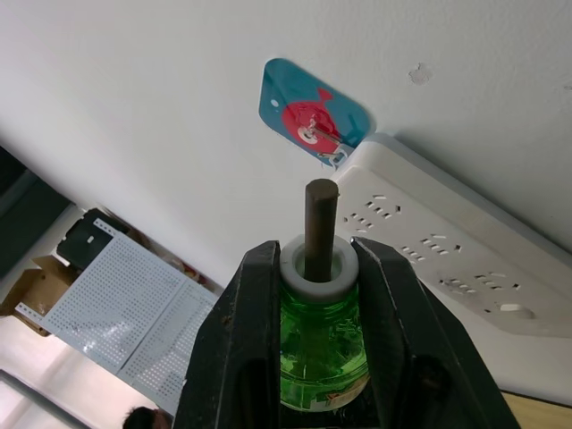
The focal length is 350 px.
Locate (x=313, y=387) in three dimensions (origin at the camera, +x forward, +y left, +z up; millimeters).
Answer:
(99, -7, -50)

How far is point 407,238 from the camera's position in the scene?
22.2 cm

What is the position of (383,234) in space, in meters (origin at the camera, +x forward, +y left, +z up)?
(0.233, -0.065, -0.014)

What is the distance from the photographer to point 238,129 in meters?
0.288

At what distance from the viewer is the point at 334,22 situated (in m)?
0.158

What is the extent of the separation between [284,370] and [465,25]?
0.137 meters

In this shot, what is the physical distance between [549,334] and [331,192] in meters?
0.246

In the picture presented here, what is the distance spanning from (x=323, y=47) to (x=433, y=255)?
142mm

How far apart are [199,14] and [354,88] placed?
101 mm

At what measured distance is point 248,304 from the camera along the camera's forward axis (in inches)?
2.71

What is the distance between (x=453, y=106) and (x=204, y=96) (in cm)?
18.7

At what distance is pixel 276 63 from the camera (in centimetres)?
20.0

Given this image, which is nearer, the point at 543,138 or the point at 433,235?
the point at 543,138

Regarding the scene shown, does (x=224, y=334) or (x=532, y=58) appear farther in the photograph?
(x=532, y=58)

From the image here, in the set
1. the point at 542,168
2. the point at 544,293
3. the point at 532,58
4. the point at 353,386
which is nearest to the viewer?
the point at 353,386

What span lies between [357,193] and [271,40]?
0.099 m

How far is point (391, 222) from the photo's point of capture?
21.5cm

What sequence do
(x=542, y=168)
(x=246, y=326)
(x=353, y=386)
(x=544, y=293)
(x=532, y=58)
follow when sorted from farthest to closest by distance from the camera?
(x=544, y=293)
(x=542, y=168)
(x=532, y=58)
(x=353, y=386)
(x=246, y=326)

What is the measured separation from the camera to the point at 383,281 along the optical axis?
0.075 m

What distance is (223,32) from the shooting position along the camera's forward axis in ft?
0.662

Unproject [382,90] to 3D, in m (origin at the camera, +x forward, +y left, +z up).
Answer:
(0.175, -0.048, 0.062)

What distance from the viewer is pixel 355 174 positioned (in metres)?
0.194

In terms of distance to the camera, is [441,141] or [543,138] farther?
[441,141]
